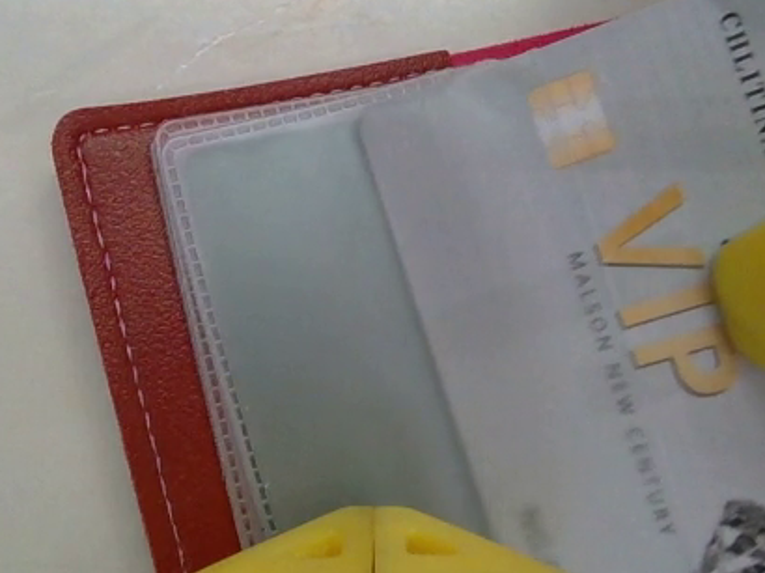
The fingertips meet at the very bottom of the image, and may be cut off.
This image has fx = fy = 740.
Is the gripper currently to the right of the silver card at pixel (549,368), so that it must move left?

No

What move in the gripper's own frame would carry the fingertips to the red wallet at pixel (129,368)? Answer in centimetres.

3 centimetres left, 2 centimetres up, 1 centimetre forward

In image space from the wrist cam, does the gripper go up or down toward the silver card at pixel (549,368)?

Up

